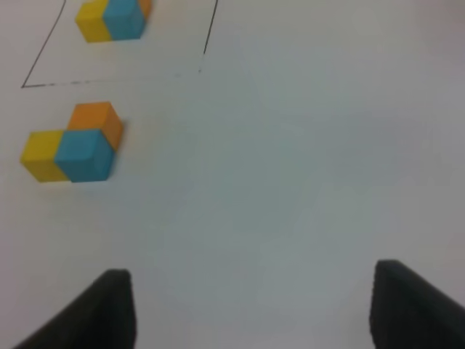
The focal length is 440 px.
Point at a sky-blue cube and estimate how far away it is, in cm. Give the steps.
Location: (84, 155)
Endpoints: (55, 156), (113, 154)
Size in pixels = √((113 - 55)² + (156 - 154)²) = 58 px
Physical size ≈ 5.9 cm
Distance = focal length × physical size / size in pixels = 440 × 5.9 / 58 = 44.8 cm
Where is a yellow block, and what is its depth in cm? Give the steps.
Location: (42, 145)
Endpoints: (40, 132), (45, 181)
Size in pixels = √((45 - 40)² + (181 - 132)²) = 49 px
Physical size ≈ 5.2 cm
Distance = focal length × physical size / size in pixels = 440 × 5.2 / 49 = 46.7 cm
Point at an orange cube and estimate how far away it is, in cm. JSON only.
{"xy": [89, 115], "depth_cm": 47.4}
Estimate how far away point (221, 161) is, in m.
0.459
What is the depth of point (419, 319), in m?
0.092
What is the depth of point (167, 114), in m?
0.514
